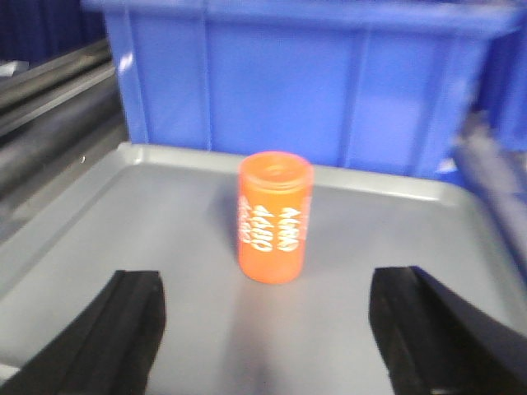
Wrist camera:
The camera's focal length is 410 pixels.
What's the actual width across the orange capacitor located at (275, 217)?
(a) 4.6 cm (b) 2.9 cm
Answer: a
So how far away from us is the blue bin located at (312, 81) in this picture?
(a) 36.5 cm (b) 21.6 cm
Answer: a
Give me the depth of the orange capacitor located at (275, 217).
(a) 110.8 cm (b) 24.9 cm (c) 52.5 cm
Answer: b
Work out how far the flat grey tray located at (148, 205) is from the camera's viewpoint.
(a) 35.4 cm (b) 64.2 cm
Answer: a
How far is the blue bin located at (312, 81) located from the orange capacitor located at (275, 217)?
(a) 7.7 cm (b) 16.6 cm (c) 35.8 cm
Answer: b
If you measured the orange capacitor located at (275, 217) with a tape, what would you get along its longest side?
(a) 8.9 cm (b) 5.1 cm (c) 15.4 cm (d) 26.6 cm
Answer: a
